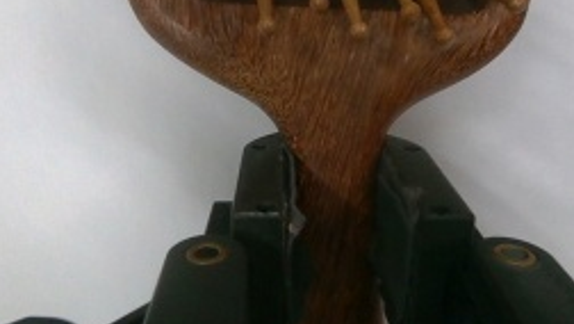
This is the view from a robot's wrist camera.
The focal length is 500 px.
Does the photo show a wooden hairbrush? Yes.
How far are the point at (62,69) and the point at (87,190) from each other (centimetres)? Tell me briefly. Approximately 3.3 centimeters.
